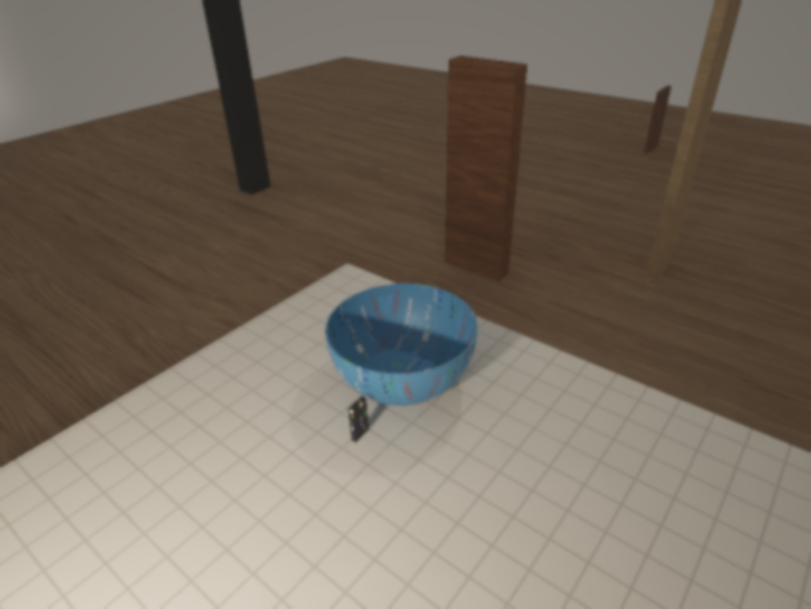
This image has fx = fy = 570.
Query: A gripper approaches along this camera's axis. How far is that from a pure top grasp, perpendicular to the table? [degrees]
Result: 56°.
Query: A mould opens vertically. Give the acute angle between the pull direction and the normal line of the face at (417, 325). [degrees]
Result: 57°.
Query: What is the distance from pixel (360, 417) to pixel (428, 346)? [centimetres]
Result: 18.8 centimeters.
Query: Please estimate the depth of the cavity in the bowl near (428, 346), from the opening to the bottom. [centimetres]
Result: 8.8 centimeters.
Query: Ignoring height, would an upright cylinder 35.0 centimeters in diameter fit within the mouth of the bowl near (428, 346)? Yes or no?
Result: No.
